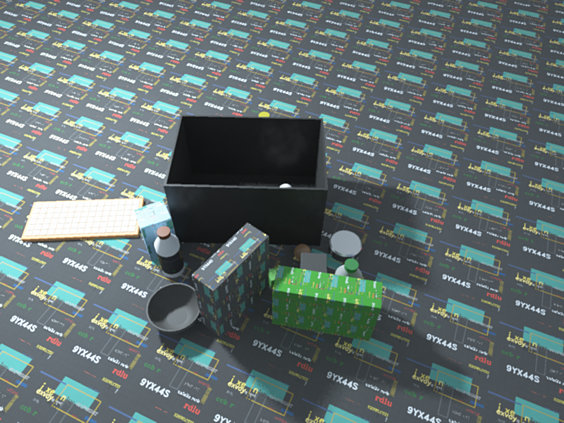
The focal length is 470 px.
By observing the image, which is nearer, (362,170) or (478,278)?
(478,278)

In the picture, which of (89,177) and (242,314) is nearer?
(242,314)

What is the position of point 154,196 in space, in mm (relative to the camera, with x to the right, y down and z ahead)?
(-368, -44, 1365)

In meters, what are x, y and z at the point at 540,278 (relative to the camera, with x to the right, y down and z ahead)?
(0.661, 0.172, 1.213)

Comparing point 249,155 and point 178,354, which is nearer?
point 178,354

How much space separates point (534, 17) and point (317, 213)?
5.367 feet

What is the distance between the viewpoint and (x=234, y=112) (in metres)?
1.62

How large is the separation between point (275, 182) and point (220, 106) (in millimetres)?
410

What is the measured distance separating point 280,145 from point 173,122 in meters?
0.45

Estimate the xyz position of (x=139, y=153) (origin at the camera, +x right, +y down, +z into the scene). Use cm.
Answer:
(-44.3, -18.1, 147.9)

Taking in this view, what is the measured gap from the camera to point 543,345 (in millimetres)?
1095

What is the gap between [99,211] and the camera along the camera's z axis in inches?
51.39

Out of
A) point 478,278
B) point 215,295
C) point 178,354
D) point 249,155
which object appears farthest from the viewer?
point 249,155

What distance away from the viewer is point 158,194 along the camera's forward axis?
53.88 inches

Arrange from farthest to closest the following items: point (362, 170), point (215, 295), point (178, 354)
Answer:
point (362, 170), point (178, 354), point (215, 295)

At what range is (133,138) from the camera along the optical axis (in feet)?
5.00

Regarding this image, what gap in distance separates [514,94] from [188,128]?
3.929 feet

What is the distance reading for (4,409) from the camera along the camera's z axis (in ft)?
3.21

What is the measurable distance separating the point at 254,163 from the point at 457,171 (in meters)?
0.62

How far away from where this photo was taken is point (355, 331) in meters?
1.07

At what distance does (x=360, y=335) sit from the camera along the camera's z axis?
3.544 ft

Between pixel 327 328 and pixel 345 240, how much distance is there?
251 mm

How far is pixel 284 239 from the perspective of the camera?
1244 mm
